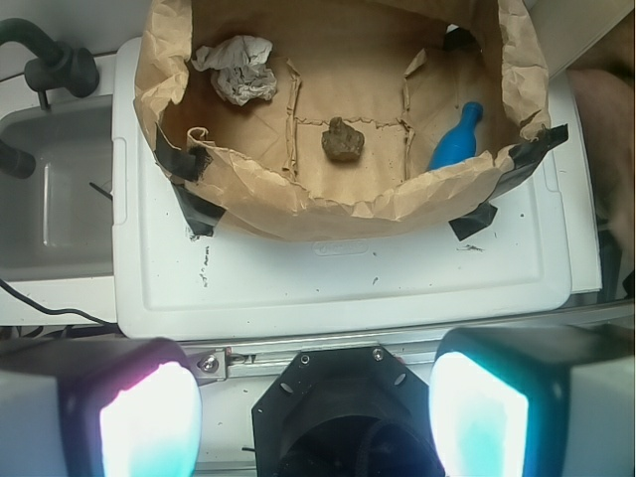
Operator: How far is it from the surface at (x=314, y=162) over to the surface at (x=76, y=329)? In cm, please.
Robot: 28.3 centimeters
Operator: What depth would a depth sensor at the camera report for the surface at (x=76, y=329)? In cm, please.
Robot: 30.9 centimeters
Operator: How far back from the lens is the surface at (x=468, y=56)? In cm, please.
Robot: 28.6 centimeters
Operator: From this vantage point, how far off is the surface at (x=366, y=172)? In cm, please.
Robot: 30.0 centimeters
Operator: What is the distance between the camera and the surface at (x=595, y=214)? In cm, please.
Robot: 29.7 centimeters
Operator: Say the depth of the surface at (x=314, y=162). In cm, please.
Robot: 30.2 centimeters
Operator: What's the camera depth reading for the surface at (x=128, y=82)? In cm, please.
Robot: 31.4 centimeters
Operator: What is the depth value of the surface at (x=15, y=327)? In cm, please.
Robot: 31.0 centimeters
